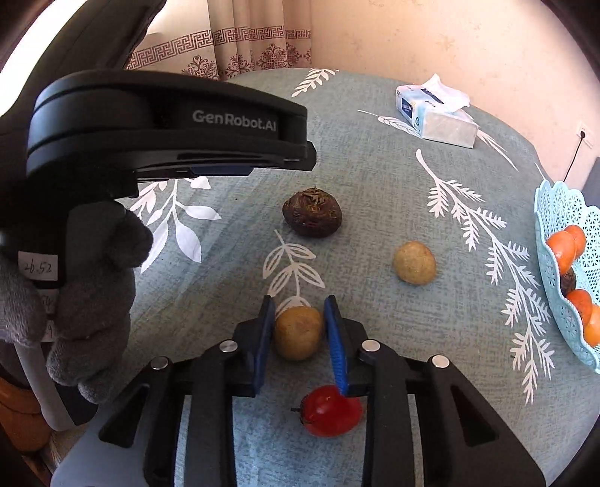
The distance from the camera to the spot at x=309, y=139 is 0.24 m.
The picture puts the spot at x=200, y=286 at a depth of 0.14 m.
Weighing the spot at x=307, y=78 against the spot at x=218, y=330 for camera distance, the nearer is the spot at x=218, y=330.
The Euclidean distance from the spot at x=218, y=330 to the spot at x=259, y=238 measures 0.07 m.
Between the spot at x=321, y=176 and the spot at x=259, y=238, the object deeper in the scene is the spot at x=321, y=176.
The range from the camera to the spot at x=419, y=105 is 0.23 m.
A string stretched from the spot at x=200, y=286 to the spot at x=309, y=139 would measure 0.20 m.
